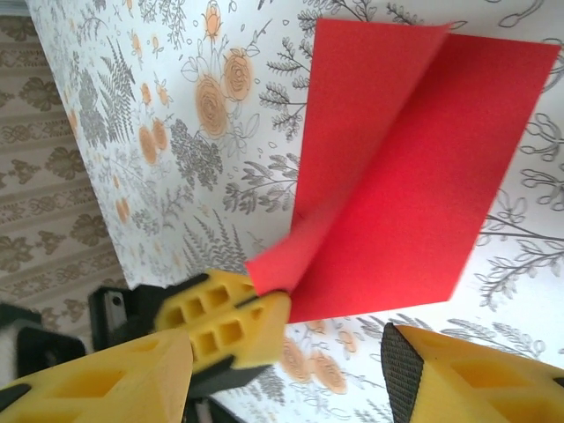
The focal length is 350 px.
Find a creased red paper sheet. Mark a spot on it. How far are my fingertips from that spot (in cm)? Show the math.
Where the fingertips would meet: pixel (288, 342), depth: about 9.3 cm
Creased red paper sheet: pixel (390, 244), depth: about 15.5 cm
Forward = object depth - fingertip depth = 15.5 - 9.3 = 6.2 cm
Right of the fingertips: about 4.7 cm
Down from the fingertips: about -2.1 cm
Straight-line distance = sqrt(forward^2 + right^2 + down^2) = sqrt(6.2^2 + 4.7^2 + (-2.1)^2) = 8.1 cm
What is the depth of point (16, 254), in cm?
62.0
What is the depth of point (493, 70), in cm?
10.7
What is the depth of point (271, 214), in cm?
22.4
